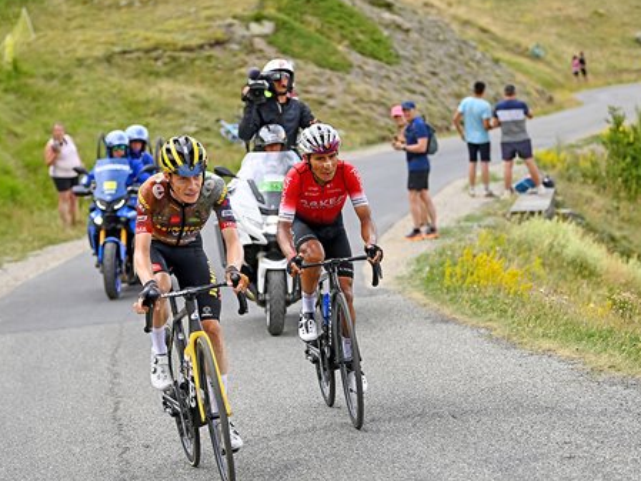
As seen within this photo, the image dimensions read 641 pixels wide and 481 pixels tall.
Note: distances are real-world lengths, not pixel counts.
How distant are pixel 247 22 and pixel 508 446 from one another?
108 feet

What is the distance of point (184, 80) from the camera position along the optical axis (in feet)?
117

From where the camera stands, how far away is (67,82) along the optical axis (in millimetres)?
34424

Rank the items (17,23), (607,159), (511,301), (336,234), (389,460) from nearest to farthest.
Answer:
(389,460) → (336,234) → (511,301) → (607,159) → (17,23)

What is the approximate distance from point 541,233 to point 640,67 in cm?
4619

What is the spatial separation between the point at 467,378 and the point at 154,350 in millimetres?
2660

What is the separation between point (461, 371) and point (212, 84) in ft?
88.1

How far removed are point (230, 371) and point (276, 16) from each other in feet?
99.0

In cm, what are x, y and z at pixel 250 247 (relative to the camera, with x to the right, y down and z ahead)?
(-70, 7, 1207)

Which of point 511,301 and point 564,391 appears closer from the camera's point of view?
point 564,391

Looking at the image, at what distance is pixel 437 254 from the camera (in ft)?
49.2

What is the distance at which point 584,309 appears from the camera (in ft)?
40.9

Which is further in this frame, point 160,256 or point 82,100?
point 82,100

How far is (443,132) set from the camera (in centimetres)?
3708

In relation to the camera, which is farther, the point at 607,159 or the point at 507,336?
the point at 607,159

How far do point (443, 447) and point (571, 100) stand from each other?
4166 cm

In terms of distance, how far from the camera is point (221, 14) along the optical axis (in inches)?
1561

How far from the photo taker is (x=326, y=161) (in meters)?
8.75

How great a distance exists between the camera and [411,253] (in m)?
16.0

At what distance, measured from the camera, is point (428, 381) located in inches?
371

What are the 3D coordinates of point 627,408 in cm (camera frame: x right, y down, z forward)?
(200, 110, 800)

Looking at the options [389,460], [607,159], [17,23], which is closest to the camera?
[389,460]

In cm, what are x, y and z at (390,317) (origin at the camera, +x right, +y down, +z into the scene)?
(70, 78, 1226)
